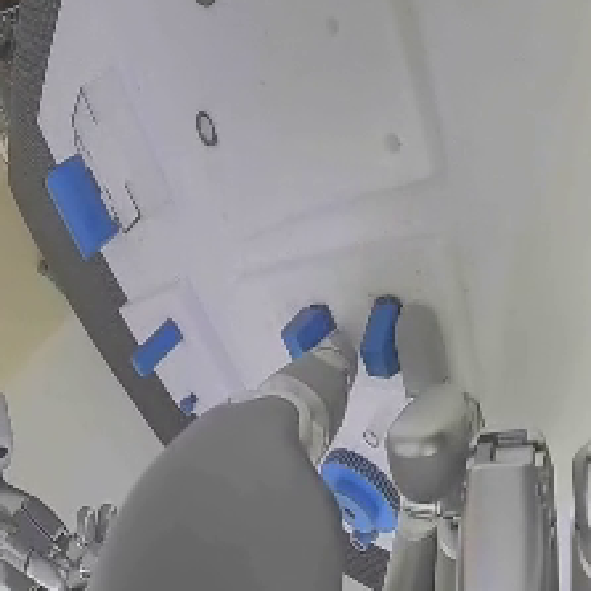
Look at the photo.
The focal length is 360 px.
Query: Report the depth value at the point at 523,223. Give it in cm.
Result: about 8.5 centimetres
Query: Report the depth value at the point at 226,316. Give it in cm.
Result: about 22.0 centimetres
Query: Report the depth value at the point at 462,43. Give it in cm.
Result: about 7.8 centimetres
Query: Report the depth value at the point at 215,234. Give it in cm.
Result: about 18.4 centimetres
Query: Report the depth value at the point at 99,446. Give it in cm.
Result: about 129.4 centimetres
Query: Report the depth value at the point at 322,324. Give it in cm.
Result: about 14.5 centimetres
